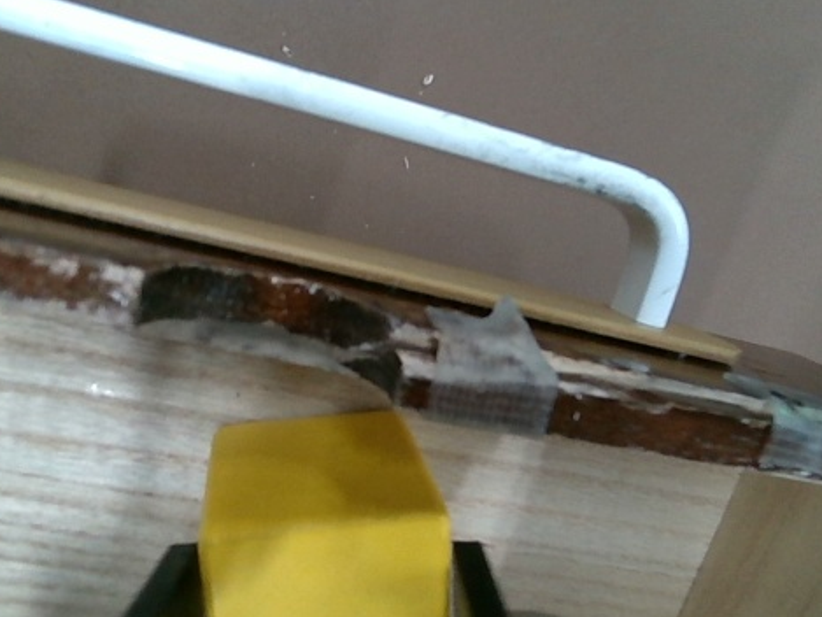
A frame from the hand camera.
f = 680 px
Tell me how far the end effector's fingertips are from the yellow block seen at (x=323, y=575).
36 mm.
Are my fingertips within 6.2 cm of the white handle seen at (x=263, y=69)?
no
